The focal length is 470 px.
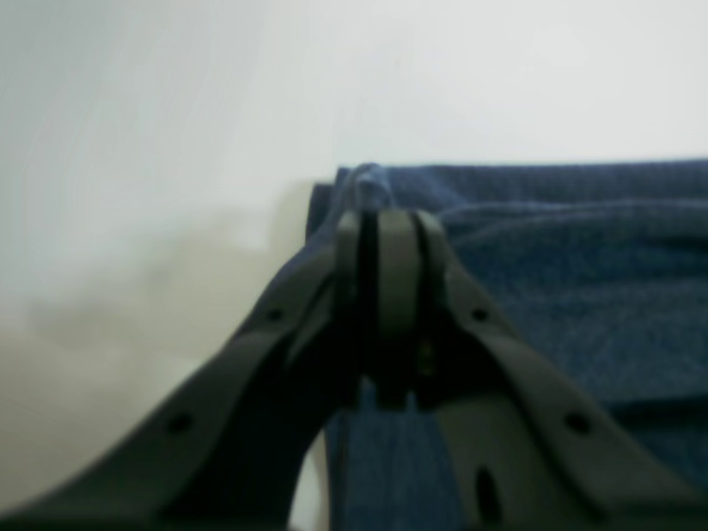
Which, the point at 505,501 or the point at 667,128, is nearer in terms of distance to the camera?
the point at 505,501

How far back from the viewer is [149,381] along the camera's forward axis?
22.5 centimetres

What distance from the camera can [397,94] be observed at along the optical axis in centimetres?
20.2

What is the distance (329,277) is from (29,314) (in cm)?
23.2

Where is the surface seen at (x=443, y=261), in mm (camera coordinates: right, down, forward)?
(19, -1, 97)

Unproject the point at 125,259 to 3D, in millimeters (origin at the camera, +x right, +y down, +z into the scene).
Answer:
(-114, -3, 241)

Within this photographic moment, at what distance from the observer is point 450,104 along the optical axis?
0.193m

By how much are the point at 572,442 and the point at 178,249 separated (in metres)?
0.208

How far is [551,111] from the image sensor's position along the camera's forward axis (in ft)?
0.584

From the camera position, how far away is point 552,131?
17.6 centimetres

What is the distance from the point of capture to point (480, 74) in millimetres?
190

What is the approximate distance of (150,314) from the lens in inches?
9.07

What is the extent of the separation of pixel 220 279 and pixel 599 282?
6.29 inches

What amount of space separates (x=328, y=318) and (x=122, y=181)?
0.205 meters

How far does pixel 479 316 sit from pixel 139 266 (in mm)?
198

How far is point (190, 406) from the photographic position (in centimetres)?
6.7

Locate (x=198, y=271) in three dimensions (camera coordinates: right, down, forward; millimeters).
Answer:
(-72, 3, 224)

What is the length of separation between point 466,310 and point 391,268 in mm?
18

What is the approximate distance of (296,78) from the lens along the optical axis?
221 millimetres

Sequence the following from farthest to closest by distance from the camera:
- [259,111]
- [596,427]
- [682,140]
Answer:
[259,111]
[682,140]
[596,427]

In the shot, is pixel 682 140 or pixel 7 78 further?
pixel 7 78

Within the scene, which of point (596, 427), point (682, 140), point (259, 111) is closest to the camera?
point (596, 427)

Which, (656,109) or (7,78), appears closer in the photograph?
(656,109)
